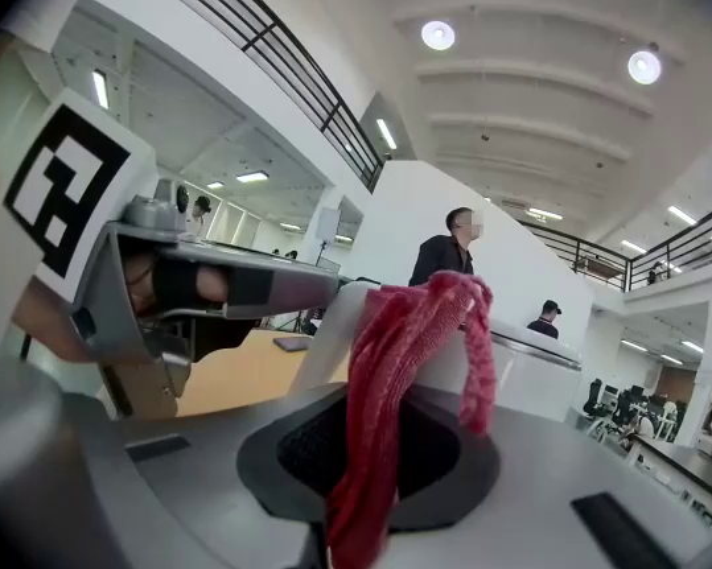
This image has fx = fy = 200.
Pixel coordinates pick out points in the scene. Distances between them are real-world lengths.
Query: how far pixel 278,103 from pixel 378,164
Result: Approximately 113.9 in.
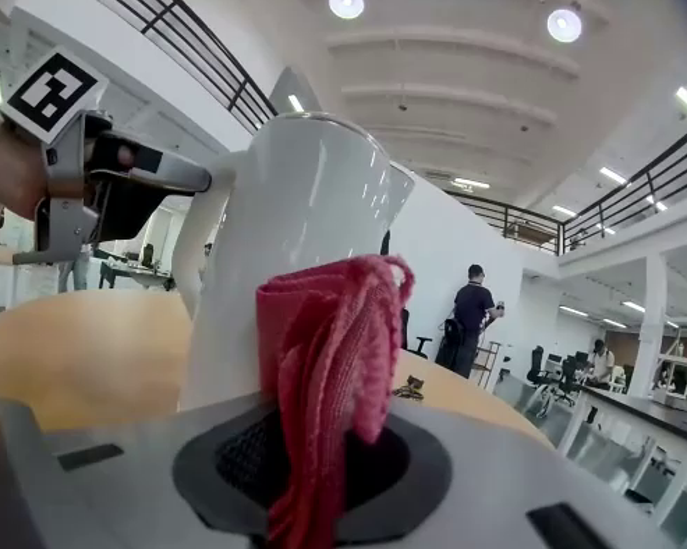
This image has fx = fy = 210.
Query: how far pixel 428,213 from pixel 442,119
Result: Approximately 189.8 in.
